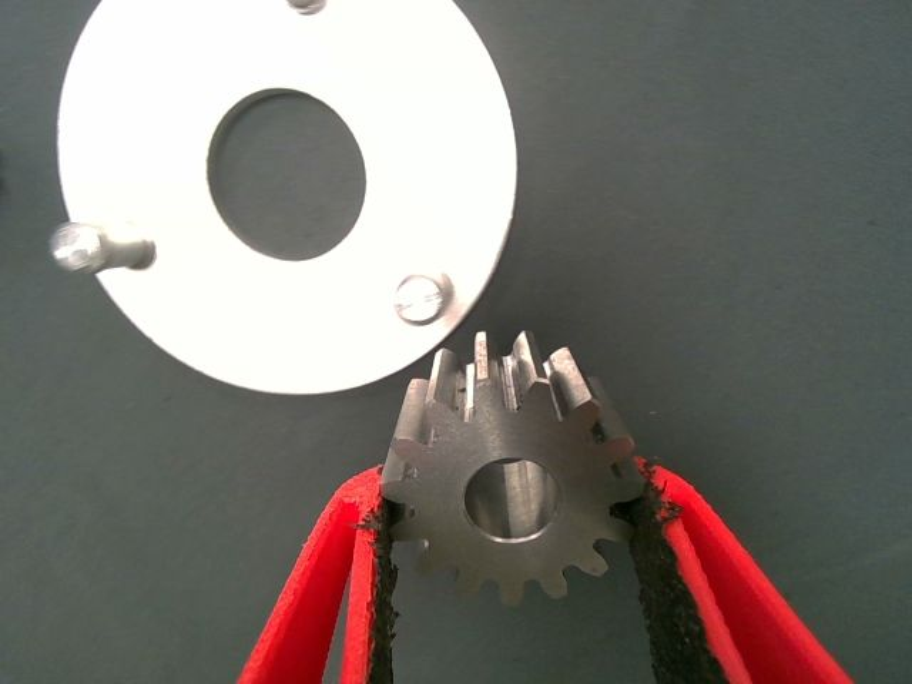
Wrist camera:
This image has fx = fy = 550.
If the camera were level and pointing due north, would the disc be toward the west or east?
=> west
Suppose the carrier pin was accidentally set down in the disc's spot. To return it, should it go left or right in this view?
=> right
